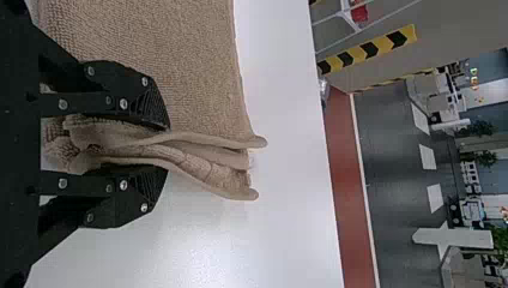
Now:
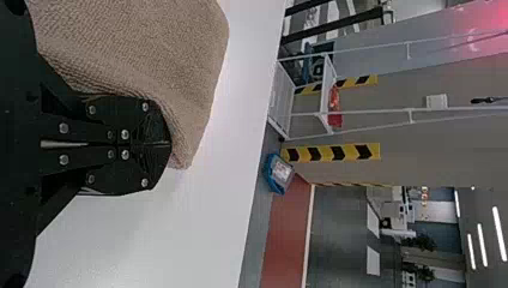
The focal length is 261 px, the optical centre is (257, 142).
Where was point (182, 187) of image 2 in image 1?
[264, 36]
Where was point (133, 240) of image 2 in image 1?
[248, 68]
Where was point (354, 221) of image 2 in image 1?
[400, 123]
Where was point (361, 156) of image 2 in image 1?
[395, 44]
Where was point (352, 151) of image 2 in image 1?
[385, 42]
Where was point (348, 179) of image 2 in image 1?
[386, 76]
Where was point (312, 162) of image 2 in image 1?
[345, 68]
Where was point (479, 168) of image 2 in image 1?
out of view
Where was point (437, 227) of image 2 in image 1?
[494, 108]
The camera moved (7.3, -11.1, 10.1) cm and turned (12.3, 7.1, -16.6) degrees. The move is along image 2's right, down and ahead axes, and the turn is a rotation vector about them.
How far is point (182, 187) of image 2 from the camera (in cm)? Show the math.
Same point in image 1: (264, 36)
Lens distortion: small
With the camera's turn undone = (264, 36) rotated by (-12.3, -7.1, 16.6) degrees = (253, 98)
Disparity in y = 98 - 187 = -89 px
Pixels from centre = 98 - 142 = -44 px
Depth = (focal length * move down - pixels from centre * move ahead) / disparity = (261 * (-11.1) - (-44) * 10.1) / (-89) = (-2897.1 - (-444.4)) / (-89) = -2452.7 / (-89) = 27.6 cm
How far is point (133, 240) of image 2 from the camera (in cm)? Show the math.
Same point in image 1: (248, 68)
Lens distortion: small
With the camera's turn undone = (248, 68) rotated by (-12.3, -7.1, 16.6) degrees = (230, 121)
Disparity in y = 121 - 240 = -119 px
Pixels from centre = 121 - 142 = -21 px
Depth = (focal length * move down - pixels from centre * move ahead) / disparity = (261 * (-11.1) - (-21) * 10.1) / (-119) = (-2897.1 - (-212.1)) / (-119) = -2685 / (-119) = 22.6 cm
